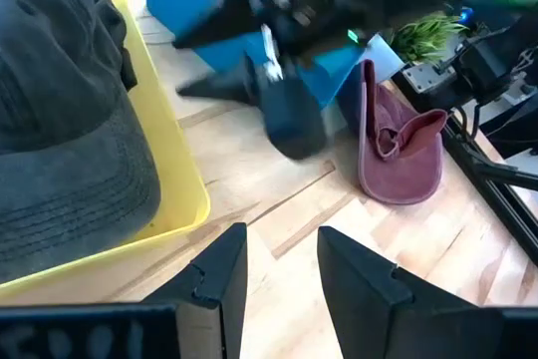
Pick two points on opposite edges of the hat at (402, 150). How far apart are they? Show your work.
Physical span: about 16.6 cm
Endpoints: (342, 109), (441, 177)
Span in pixels = sqrt((441 - 342)^2 + (177 - 109)^2) = 120 px
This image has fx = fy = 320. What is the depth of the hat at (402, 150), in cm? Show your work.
Distance from the camera = focal length * physical span / span in pixels = 320 * 16.6 / 120 = 44.3 cm
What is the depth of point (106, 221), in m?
0.206
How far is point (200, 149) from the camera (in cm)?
32.7
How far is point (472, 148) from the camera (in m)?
0.578
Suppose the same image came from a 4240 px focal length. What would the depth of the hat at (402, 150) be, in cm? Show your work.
Distance from the camera = focal length * physical span / span in pixels = 4240 * 16.6 / 120 = 586.5 cm
